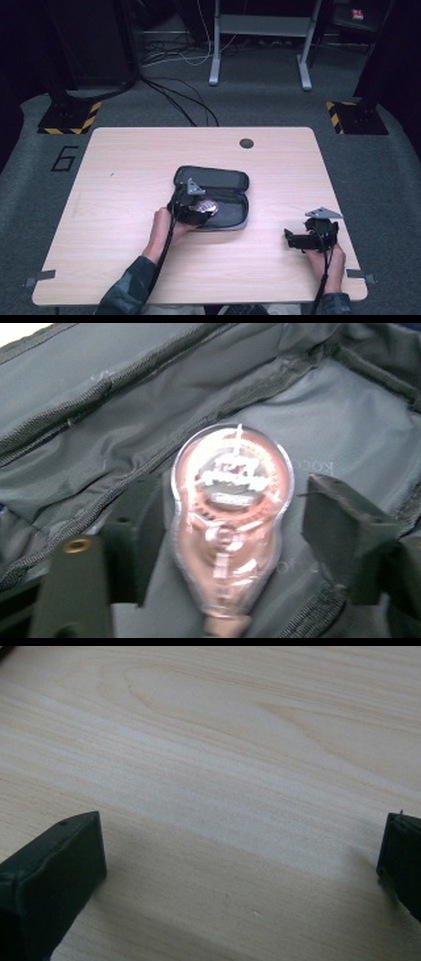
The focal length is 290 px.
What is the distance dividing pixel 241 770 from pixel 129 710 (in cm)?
6.0

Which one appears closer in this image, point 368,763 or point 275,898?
point 275,898

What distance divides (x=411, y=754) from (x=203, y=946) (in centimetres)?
11.4

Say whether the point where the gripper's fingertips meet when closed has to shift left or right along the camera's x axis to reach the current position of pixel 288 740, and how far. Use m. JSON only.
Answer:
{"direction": "right", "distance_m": 0.023}

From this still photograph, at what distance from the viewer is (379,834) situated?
0.104 m

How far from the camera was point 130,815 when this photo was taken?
10.9 cm

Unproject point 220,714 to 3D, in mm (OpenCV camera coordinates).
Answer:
(5, -41, 132)

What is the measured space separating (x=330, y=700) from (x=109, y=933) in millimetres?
135

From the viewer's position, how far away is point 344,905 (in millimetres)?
93

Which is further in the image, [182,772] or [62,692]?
[62,692]

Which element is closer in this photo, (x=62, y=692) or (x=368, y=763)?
(x=368, y=763)

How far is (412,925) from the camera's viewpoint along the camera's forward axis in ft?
0.294

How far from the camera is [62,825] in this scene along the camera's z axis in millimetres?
73

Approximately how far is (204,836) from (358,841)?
0.183 feet

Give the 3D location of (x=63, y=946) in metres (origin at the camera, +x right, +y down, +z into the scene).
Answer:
(-0.046, 0.044, 0.089)

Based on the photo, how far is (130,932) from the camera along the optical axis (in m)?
0.090

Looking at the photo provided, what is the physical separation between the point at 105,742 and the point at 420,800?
0.430ft

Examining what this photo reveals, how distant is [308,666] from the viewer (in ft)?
0.478

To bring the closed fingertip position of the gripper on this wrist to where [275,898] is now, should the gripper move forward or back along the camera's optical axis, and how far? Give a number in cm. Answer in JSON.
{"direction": "back", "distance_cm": 1.8}

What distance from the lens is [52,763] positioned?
0.397 ft

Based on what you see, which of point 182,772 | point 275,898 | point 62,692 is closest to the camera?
point 275,898

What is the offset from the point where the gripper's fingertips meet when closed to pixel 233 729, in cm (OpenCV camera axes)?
(0.0, -4.0, 1.5)

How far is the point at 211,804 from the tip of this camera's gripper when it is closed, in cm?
1.2

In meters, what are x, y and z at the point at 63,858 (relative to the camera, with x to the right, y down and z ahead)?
(-0.033, 0.012, 0.065)

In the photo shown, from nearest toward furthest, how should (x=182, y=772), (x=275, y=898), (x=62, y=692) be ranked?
(x=275, y=898)
(x=182, y=772)
(x=62, y=692)

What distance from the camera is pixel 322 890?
9.5 cm

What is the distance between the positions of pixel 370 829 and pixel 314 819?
2.1 cm
